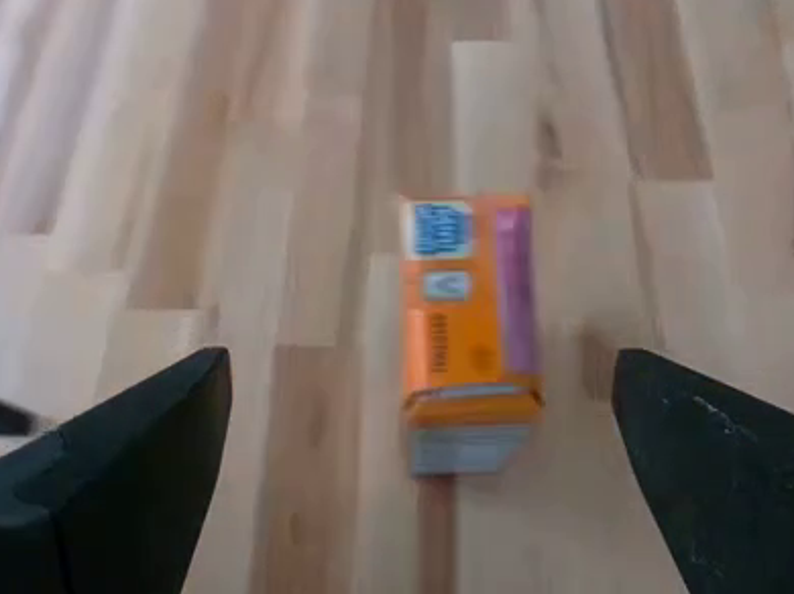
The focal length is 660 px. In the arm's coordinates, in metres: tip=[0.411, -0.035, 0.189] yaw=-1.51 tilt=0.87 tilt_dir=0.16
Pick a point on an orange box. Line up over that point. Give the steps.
Orange box: pixel (473, 395)
Going straight down, the gripper lands at: (455, 536)
Offset right in the image ≈ 0.008 m
Offset up in the image ≈ 0.022 m
Image right, in the arm's axes = (cos(yaw), sin(yaw)) = (cos(-1.51), sin(-1.51)) = (0.061, -0.998)
Image up, in the arm's axes = (-sin(yaw), cos(yaw)) = (0.998, 0.061)
Move = offset right * image right + offset up * image up = 0.008 * (0.061, -0.998) + 0.022 * (0.998, 0.061) = (0.022, -0.007) m
Target = tip + move = (0.411, -0.035) + (0.022, -0.007) = (0.433, -0.042) m
Length of the move = sqrt(0.022^2 + (-0.007)^2) = 0.023 m
Lined up before moving (within 0.02 m)? 0.023 >= 0.02, so no
